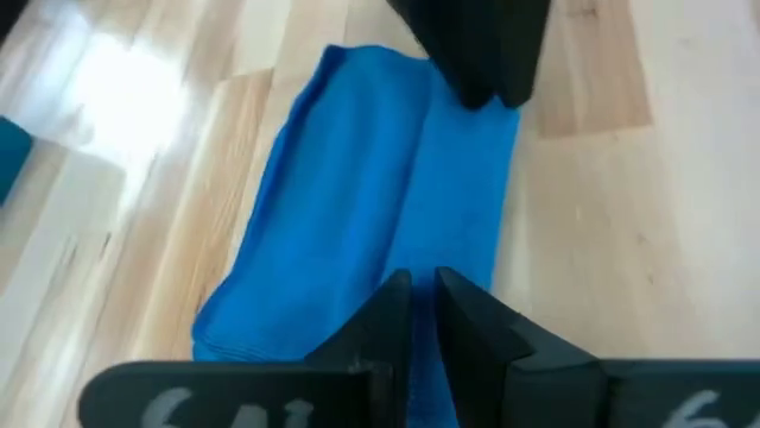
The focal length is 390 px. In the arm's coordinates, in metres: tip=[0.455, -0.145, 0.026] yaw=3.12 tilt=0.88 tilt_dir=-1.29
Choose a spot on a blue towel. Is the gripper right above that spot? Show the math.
Blue towel: at (381, 196)
Spot straight below the gripper: (441, 309)
Gap right in the picture ~ -0.017 m
Gap up in the picture ~ 0.042 m
Picture right, in the arm's axes = (cos(yaw), sin(yaw)) = (cos(3.12), sin(3.12)) = (-1.000, 0.022)
Picture up, in the arm's axes = (-sin(yaw), cos(yaw)) = (-0.022, -1.000)
Move = gap right * picture right + gap up * picture up = -0.017 * (-1.000, 0.022) + 0.042 * (-0.022, -1.000) = (0.016, -0.042) m
Target = tip + move = (0.455, -0.145) + (0.016, -0.042) = (0.471, -0.187) m
Distance to move = sqrt(0.016**2 + (-0.042)**2) = 0.045 m
Lined up (within 0.02 m)? 0.045 >= 0.02, so no
